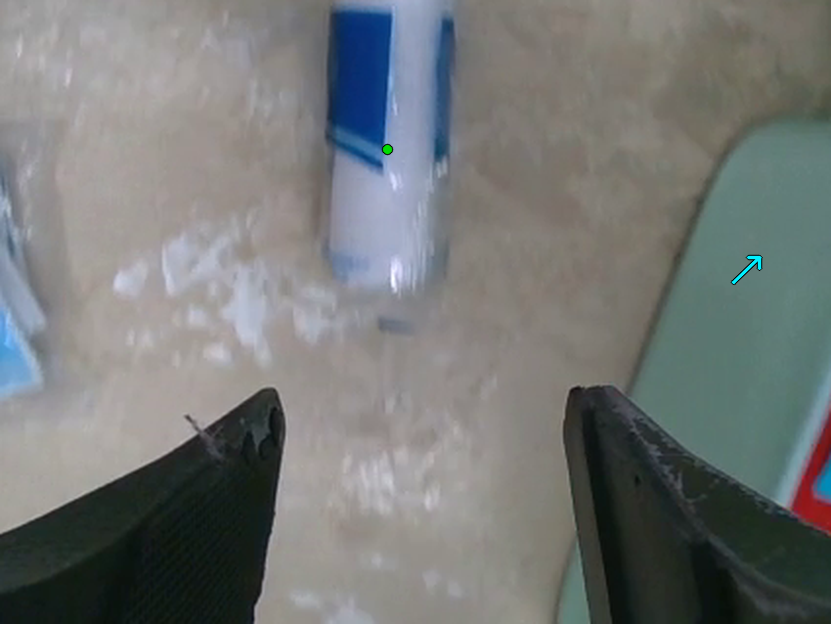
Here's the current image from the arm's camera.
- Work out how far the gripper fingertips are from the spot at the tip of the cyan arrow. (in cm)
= 12.6
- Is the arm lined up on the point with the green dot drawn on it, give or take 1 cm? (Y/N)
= N
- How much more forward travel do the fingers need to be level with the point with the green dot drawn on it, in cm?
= 8.5
